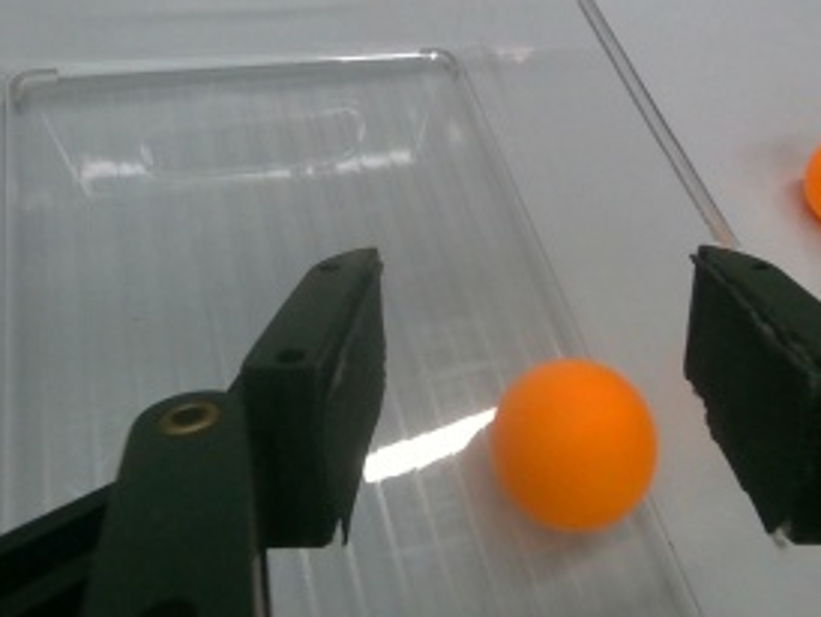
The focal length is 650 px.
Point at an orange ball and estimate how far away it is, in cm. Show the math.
Position in the image: (573, 429)
Edge pixels: (572, 360), (572, 528)
Span in the image = 528 - 360 = 168 px
True span ≈ 4.0 cm
Depth = focal length * true span / span in the image = 650 * 4.0 / 168 = 15.5 cm
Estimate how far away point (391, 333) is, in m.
0.19
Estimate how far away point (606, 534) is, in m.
0.18
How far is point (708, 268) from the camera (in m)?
0.08
